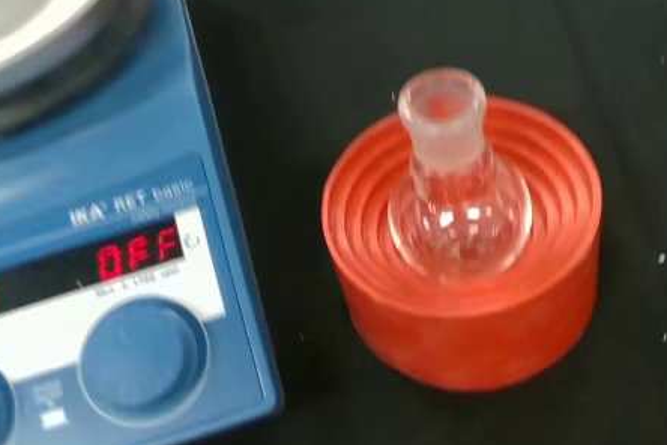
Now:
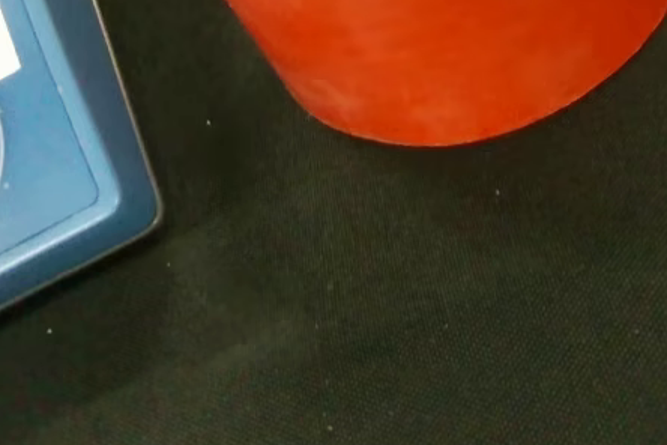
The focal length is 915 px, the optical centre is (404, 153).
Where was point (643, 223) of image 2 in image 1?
out of view
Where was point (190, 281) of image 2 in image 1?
out of view
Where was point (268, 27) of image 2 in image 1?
[371, 317]
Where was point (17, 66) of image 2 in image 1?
[221, 310]
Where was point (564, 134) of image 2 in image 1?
[518, 397]
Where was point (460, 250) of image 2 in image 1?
out of view
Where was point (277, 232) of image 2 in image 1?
[346, 424]
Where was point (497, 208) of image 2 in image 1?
[477, 436]
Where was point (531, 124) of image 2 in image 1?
[500, 386]
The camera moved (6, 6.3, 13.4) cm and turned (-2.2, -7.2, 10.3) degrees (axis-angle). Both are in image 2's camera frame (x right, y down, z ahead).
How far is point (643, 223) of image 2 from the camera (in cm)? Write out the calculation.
Match in image 1: out of view, so can't triangulate
Depth ~ 15.7 cm
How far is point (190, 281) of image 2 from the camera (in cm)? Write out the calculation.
Match in image 1: out of view, so can't triangulate
Depth ~ 18.0 cm
